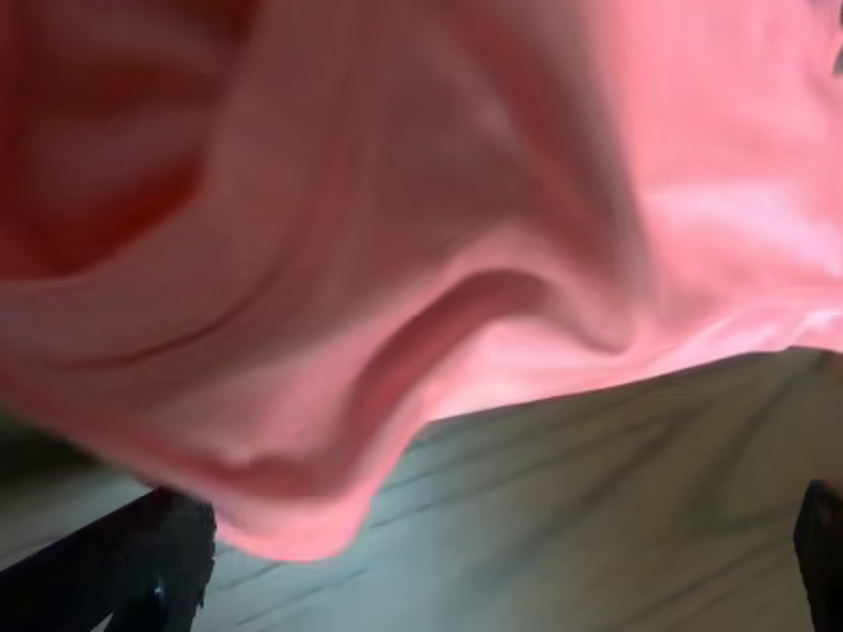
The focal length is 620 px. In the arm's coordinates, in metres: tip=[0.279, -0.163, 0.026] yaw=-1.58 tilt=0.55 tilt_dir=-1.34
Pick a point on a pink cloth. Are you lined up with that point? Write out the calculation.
Pink cloth: pixel (329, 199)
Where the gripper would land: (407, 417)
Error right in the image ≈ -0.011 m
Error up in the image ≈ 0.043 m
Image right, in the arm's axes = (cos(yaw), sin(yaw)) = (cos(-1.58), sin(-1.58)) = (-0.009, -1.000)
Image up, in the arm's axes = (-sin(yaw), cos(yaw)) = (1.000, -0.009)
Move = error right × image right + error up × image up = -0.011 × (-0.009, -1.000) + 0.043 × (1.000, -0.009) = (0.043, 0.011) m
New position = tip + move = (0.279, -0.163) + (0.043, 0.011) = (0.322, -0.152) m
Length of the move = √(0.043² + 0.011²) = 0.044 m
Lined up (within 0.02 m)? 0.044 ≥ 0.02, so no
